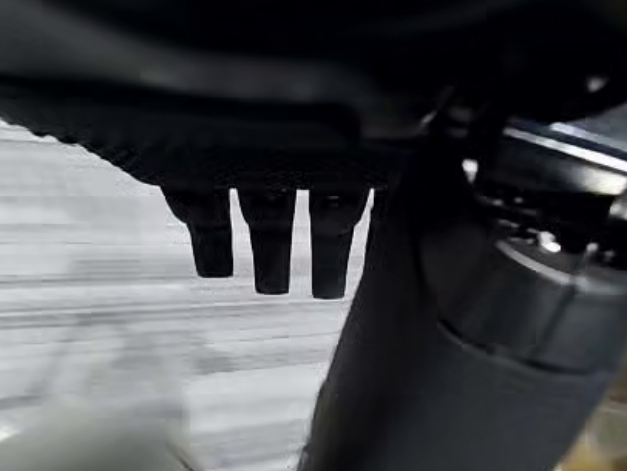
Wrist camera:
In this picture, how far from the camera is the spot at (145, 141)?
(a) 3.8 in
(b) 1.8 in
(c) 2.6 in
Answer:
c
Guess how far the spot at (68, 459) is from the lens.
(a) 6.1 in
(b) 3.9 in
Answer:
a
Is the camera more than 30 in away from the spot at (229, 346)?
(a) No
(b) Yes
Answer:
a
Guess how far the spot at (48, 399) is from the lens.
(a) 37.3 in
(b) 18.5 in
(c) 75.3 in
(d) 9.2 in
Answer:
b
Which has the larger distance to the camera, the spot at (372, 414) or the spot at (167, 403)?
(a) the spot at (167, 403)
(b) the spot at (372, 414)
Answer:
a
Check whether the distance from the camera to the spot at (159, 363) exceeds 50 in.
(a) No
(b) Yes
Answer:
a
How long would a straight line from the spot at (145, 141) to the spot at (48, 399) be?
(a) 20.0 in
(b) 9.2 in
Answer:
a
